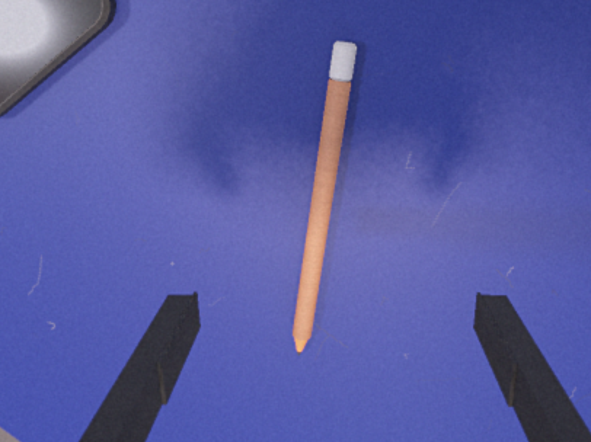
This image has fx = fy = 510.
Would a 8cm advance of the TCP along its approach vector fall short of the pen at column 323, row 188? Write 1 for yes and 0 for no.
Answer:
0
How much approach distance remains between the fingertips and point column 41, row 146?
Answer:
6.6cm
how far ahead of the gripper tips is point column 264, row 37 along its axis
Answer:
6.5cm
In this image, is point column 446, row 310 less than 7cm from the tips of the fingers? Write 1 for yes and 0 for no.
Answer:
0
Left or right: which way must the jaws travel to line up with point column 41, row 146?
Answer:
left
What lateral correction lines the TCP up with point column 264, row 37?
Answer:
2.5cm left
